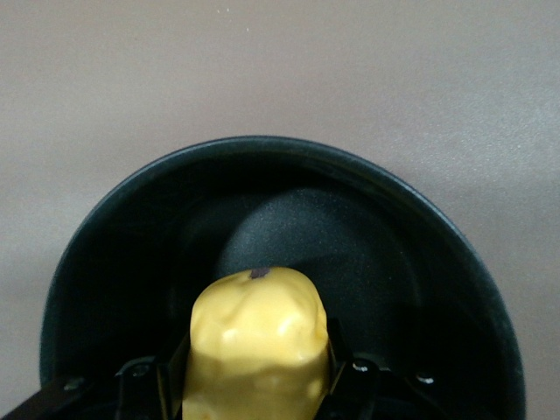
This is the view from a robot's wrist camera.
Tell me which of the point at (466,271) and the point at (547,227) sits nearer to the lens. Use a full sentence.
Weighing the point at (466,271) against the point at (547,227) for camera distance, the nearer is the point at (466,271).
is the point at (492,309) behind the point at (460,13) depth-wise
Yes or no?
no
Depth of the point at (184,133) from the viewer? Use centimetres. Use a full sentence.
In this image, the depth of the point at (184,133) is roughly 21.0 centimetres.
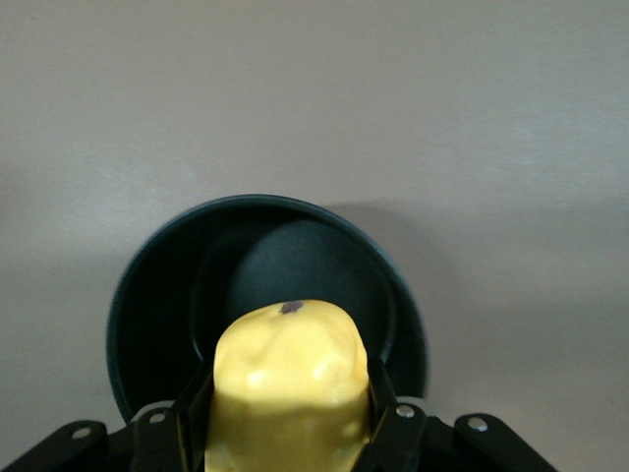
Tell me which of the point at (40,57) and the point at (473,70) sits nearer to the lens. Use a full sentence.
Weighing the point at (40,57) against the point at (473,70) for camera distance, the nearer is the point at (473,70).
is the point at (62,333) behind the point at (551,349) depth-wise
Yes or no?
yes
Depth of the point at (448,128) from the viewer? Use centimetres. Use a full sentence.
In this image, the depth of the point at (448,128) is roughly 25.5 centimetres.
